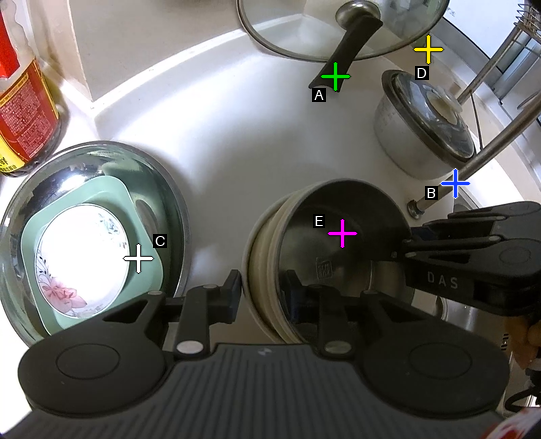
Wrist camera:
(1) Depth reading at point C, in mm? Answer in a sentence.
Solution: Point C lies at roughly 199 millimetres from the camera.
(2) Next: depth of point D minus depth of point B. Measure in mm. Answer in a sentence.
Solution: Point D sits deeper in the scene than point B, by 147 millimetres.
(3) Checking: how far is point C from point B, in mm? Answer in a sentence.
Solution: In the real scene, point C and point B are separated by 348 millimetres, point to point.
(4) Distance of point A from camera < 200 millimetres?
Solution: No.
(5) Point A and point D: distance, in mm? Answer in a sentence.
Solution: The real-world distance between point A and point D is approximately 293 millimetres.
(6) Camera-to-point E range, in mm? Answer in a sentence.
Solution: The depth at point E is 189 millimetres.
